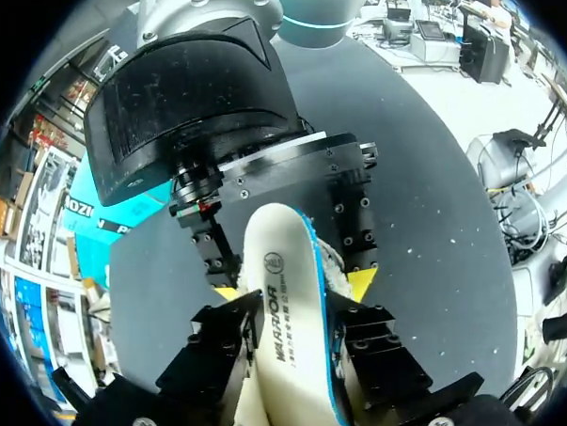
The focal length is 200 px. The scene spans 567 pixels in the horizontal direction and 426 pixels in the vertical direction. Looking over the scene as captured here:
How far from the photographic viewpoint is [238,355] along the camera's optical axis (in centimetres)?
5.9

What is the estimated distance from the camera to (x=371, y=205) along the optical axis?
16.1 centimetres

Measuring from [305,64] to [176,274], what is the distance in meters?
0.392

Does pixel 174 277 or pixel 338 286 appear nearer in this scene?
pixel 338 286

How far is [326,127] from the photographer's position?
8.26 inches

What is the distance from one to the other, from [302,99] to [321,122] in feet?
0.204

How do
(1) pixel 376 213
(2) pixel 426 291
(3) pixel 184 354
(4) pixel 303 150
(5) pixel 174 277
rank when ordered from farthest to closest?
(5) pixel 174 277, (1) pixel 376 213, (2) pixel 426 291, (4) pixel 303 150, (3) pixel 184 354

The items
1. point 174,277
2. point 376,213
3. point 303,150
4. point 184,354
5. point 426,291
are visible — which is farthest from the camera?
point 174,277

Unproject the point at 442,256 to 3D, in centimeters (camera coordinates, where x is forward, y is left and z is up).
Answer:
(12.2, -13.0, -3.4)

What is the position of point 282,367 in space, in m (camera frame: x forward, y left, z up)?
(0.093, 0.002, -0.092)

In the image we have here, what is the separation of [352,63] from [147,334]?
545 mm

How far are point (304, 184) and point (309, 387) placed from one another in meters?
0.171

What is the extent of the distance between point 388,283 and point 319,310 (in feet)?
0.257

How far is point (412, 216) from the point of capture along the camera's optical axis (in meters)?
0.144

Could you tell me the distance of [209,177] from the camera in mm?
95

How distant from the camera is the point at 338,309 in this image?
0.082 metres

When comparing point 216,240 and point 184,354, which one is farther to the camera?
point 216,240

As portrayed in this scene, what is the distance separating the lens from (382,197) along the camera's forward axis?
16.0cm

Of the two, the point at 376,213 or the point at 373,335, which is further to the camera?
the point at 376,213

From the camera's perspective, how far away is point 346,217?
0.335 feet

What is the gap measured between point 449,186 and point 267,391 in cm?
22.4

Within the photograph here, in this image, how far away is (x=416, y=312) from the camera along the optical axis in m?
0.117

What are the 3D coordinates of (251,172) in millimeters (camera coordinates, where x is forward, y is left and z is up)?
(95, 16, 20)
